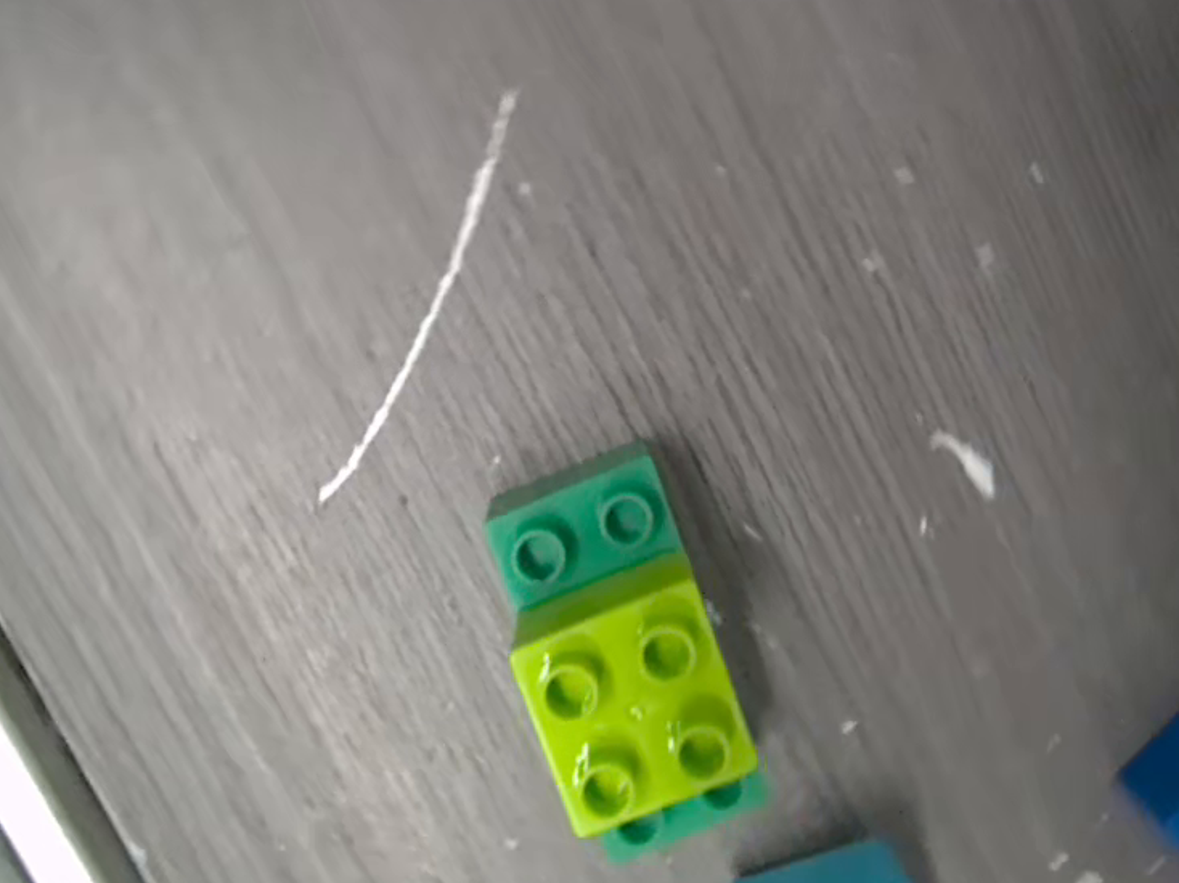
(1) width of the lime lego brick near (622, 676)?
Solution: 3.1cm
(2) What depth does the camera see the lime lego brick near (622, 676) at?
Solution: 17.1cm
